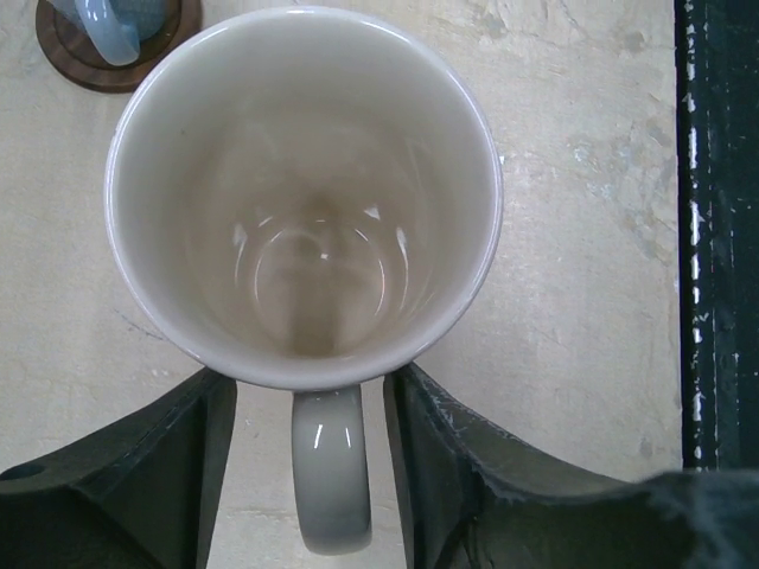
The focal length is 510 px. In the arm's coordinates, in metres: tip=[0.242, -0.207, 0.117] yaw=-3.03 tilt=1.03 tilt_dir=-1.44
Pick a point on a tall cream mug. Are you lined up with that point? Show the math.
Tall cream mug: at (304, 180)
Going straight down, the gripper lands at: (311, 375)
Gap right in the picture: about -0.004 m
Gap up in the picture: about 0.064 m
Picture right, in the arm's axes = (cos(yaw), sin(yaw)) = (cos(-3.03), sin(-3.03)) = (-0.994, -0.111)
Picture up, in the arm's axes = (-sin(yaw), cos(yaw)) = (0.111, -0.994)
Move = gap right * picture right + gap up * picture up = -0.004 * (-0.994, -0.111) + 0.064 * (0.111, -0.994) = (0.011, -0.063) m
New position = tip + move = (0.242, -0.207) + (0.011, -0.063) = (0.253, -0.270) m
Distance to move = sqrt(0.011^2 + (-0.063)^2) = 0.064 m
Lined up (within 0.02 m)? 0.064 >= 0.02, so no
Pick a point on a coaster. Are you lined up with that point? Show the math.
Coaster: at (70, 52)
Going straight down, the gripper lands at: (311, 375)
Gap right in the picture: about -0.139 m
Gap up in the picture: about 0.174 m
Picture right, in the arm's axes = (cos(yaw), sin(yaw)) = (cos(-3.03), sin(-3.03)) = (-0.994, -0.111)
Picture up, in the arm's axes = (-sin(yaw), cos(yaw)) = (0.111, -0.994)
Move = gap right * picture right + gap up * picture up = -0.139 * (-0.994, -0.111) + 0.174 * (0.111, -0.994) = (0.157, -0.158) m
New position = tip + move = (0.242, -0.207) + (0.157, -0.158) = (0.399, -0.365) m
Distance to move = sqrt(0.157^2 + (-0.158)^2) = 0.223 m
Lined up (within 0.02 m)? 0.223 >= 0.02, so no
